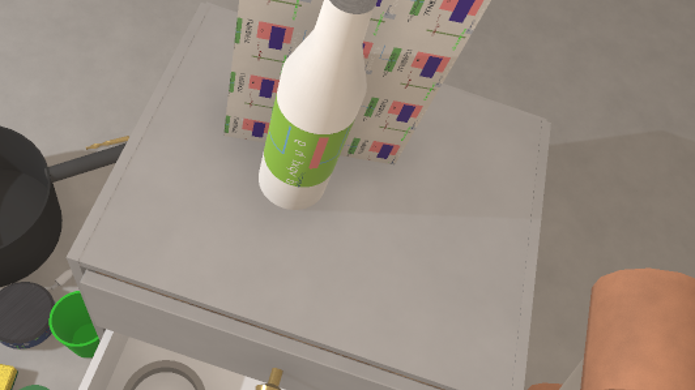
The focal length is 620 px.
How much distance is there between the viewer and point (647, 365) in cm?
50.1

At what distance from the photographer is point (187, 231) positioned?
49.6 centimetres

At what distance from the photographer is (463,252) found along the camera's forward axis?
550 millimetres

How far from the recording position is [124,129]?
0.981 m

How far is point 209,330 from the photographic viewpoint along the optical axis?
48.5cm

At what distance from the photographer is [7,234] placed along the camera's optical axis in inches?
33.40

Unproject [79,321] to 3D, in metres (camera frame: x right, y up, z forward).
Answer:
(-0.361, -0.170, 0.799)

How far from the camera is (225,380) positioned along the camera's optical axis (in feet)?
2.278

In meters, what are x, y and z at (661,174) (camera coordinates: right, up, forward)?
(0.581, 0.038, 1.210)

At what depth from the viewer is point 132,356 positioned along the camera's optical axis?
681mm

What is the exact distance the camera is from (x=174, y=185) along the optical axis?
513 millimetres
